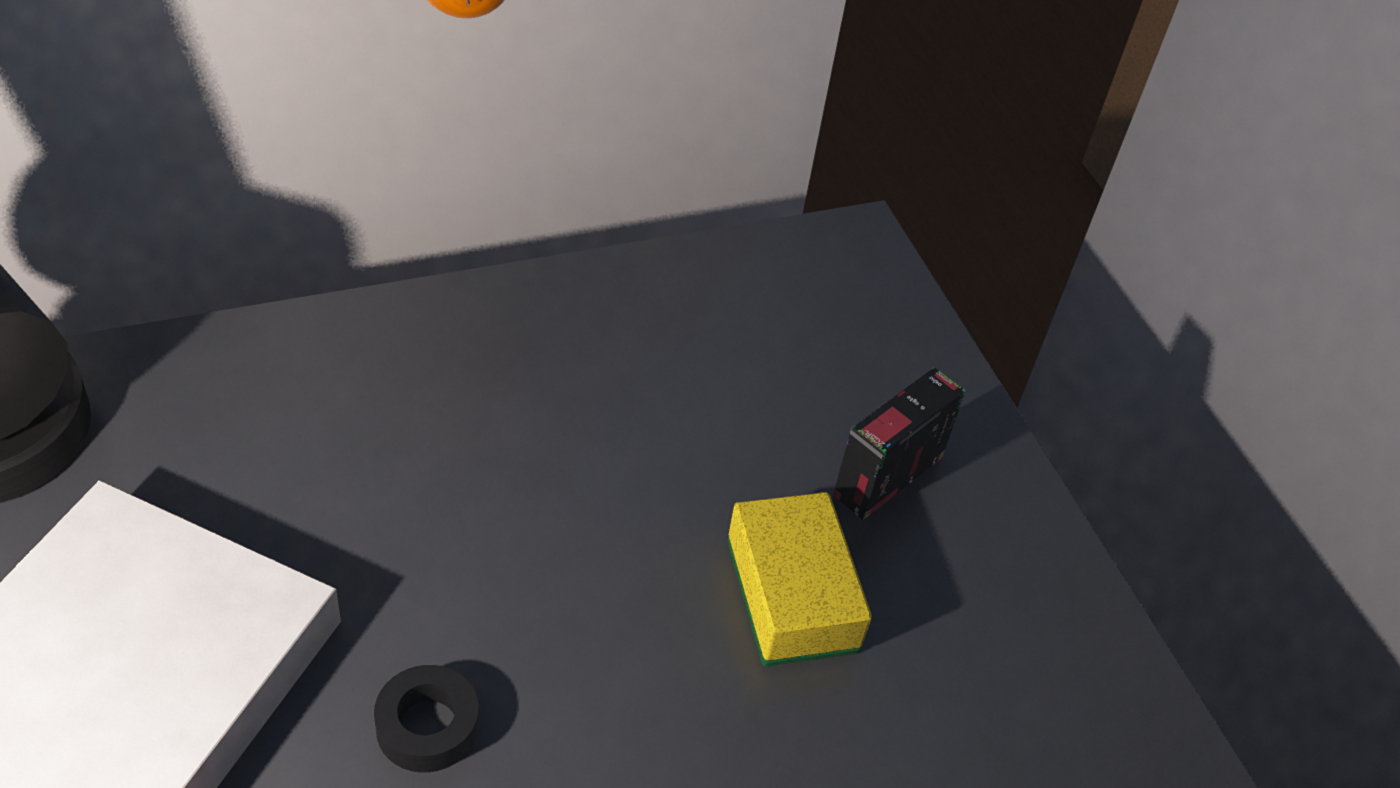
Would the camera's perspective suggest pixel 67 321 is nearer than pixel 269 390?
No

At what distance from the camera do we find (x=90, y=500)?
86.8cm

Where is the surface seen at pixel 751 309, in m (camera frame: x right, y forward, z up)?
(0.038, 1.081, 0.062)

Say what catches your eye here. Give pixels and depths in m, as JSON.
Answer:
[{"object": "box", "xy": [898, 442], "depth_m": 0.918}]

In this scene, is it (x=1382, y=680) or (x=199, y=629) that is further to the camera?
(x=1382, y=680)

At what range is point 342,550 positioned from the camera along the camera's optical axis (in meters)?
0.91

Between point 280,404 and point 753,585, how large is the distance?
1.117 ft

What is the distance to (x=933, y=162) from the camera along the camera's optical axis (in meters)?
2.19

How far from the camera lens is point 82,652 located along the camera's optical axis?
802 mm

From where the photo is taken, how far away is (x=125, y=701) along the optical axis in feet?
2.58

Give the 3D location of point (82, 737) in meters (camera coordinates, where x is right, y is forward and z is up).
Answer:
(-0.321, 0.770, -0.179)

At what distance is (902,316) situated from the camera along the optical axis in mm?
1093

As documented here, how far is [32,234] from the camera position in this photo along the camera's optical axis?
1103 millimetres

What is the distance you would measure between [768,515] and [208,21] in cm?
52.0

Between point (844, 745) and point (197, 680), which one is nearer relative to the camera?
point (197, 680)

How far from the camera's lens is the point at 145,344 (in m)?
1.00

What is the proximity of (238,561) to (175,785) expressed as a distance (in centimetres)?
14.0

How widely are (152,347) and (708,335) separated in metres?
0.38
